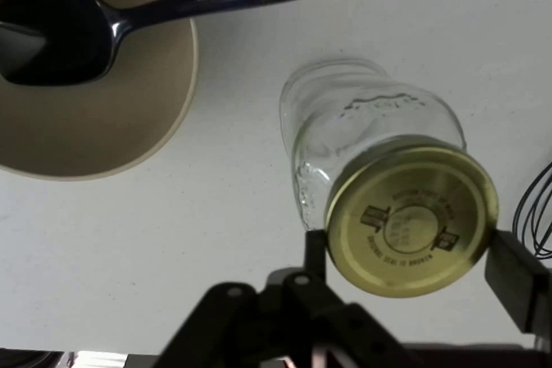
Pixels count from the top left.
- the gold-yellow round lid broader than 4 inches
True or false?
= false
- Could you estimate how far the gold-yellow round lid is from the camera, in inches? Leave out the unit.
= 6.1
